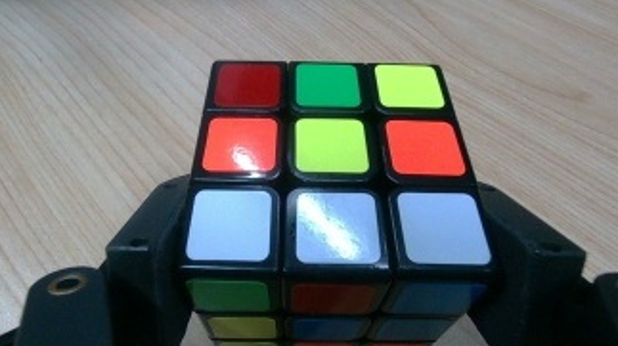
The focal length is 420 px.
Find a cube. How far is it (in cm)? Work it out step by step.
Position in the image: (331, 195)
Edge pixels: (187, 208), (479, 212)
Apparent span = sqrt((479 - 187)^2 + (212 - 208)^2) = 292 px
True span ≈ 5.0 cm
Distance = focal length * true span / apparent span = 420 * 5.0 / 292 = 7.2 cm
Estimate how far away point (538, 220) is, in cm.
7.1
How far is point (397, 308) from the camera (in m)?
0.074
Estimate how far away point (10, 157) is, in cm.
15.6
